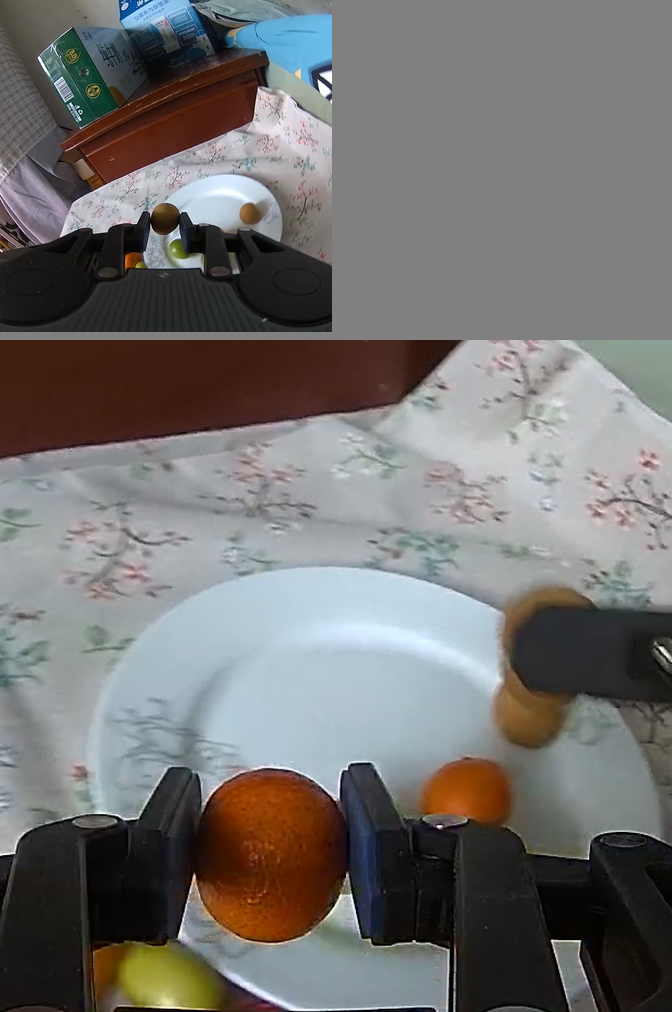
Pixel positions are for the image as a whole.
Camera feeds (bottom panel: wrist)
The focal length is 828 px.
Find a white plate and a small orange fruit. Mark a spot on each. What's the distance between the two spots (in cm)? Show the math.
White plate: pixel (165, 676), depth ≈ 29.3 cm
Small orange fruit: pixel (464, 786), depth ≈ 25.8 cm
Gap in the image plane ≈ 10.6 cm
Depth gap = 29.3 − 25.8 = 3.5 cm
Straight-line distance = √(gap in the image plane² + depth gap²) = √(10.6² + 3.5²) = 11.2 cm
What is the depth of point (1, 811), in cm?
24.8
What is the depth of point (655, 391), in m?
0.391
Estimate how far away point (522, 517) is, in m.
0.444
